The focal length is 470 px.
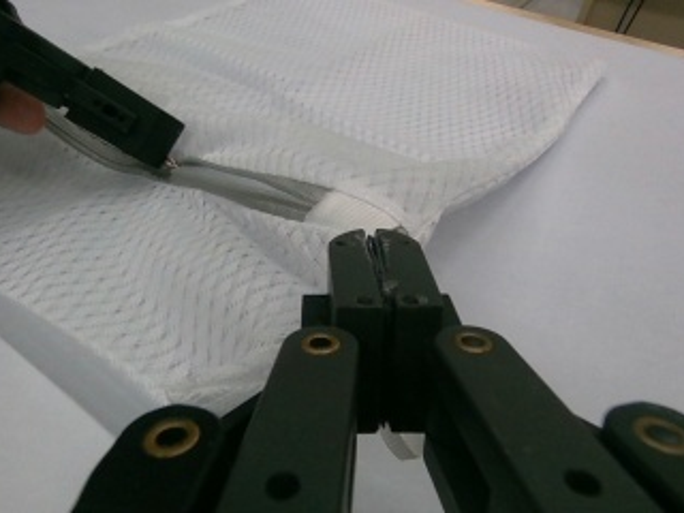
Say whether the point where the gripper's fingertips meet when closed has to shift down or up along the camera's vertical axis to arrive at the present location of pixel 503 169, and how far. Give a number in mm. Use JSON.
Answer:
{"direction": "up", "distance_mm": 52}

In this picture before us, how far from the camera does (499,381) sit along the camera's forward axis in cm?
6.5

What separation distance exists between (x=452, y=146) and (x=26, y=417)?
0.735 feet

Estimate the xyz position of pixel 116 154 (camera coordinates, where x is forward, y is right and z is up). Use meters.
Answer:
(0.226, -0.110, 0.050)

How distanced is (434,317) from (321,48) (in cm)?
30.2

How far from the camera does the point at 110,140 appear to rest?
0.618 feet

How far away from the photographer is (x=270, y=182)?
0.21 metres

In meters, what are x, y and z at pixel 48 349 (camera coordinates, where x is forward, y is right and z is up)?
(0.161, -0.102, -0.032)

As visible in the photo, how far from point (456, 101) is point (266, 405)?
270 mm

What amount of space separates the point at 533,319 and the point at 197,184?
0.16 meters

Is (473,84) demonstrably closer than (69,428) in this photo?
No

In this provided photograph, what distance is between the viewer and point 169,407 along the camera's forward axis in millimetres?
63

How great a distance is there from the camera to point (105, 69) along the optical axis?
0.30 metres

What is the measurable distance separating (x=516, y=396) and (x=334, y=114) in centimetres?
23.5

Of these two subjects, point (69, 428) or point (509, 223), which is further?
point (509, 223)

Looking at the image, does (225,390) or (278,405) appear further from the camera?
(225,390)

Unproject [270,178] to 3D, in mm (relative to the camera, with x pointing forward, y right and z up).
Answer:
(215, -33, 36)

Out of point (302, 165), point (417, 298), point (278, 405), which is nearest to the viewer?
point (278, 405)

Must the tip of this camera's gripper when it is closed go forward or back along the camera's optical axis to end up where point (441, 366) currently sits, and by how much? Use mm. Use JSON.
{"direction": "back", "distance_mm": 40}

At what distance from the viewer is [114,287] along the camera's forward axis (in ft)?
0.60

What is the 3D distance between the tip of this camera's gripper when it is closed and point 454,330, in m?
0.04

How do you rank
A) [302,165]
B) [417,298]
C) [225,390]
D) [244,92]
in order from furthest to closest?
[244,92] > [302,165] > [225,390] > [417,298]

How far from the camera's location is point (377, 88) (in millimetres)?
297

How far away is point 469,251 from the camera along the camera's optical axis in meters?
0.20

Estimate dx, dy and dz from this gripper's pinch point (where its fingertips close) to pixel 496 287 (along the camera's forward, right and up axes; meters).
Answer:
(0.076, 0.054, -0.004)

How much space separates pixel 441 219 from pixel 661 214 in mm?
109

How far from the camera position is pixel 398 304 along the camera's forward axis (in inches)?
3.23
